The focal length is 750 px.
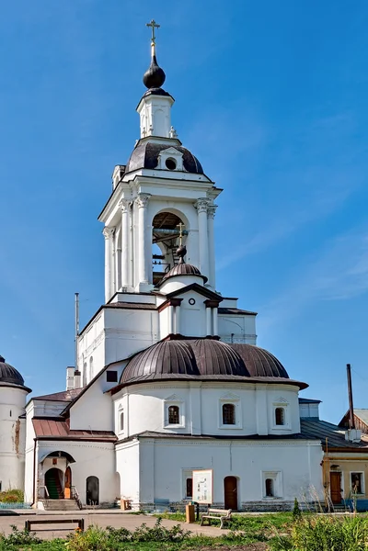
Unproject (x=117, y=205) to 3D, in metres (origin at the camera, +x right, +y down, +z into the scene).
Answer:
(-4.00, -4.22, 45.22)

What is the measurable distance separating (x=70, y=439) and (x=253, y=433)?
8927 mm

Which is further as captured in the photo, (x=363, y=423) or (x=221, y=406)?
(x=363, y=423)

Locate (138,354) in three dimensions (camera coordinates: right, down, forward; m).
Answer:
(-2.31, 3.99, 38.28)

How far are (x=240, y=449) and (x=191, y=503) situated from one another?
7.70m

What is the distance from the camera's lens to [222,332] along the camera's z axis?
139 ft

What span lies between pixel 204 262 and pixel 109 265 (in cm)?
672

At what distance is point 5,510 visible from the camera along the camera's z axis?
32938 millimetres

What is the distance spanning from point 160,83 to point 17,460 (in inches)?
1023

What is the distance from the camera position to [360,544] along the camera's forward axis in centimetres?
1213

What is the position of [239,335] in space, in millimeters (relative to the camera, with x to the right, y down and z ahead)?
(3147, 3407, 42656)

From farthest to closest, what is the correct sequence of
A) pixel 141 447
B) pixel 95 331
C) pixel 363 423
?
pixel 363 423
pixel 95 331
pixel 141 447

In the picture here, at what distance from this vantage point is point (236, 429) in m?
34.9

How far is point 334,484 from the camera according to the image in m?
36.3

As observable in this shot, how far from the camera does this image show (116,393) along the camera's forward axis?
37.8 metres

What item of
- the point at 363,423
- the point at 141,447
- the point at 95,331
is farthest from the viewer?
the point at 363,423

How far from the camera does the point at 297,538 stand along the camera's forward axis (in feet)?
42.2

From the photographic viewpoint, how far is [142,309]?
133 feet

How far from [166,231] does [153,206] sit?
1715mm

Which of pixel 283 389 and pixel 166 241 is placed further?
pixel 166 241

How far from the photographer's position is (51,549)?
16.6 metres

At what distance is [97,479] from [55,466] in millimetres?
2186

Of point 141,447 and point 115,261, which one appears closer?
point 141,447
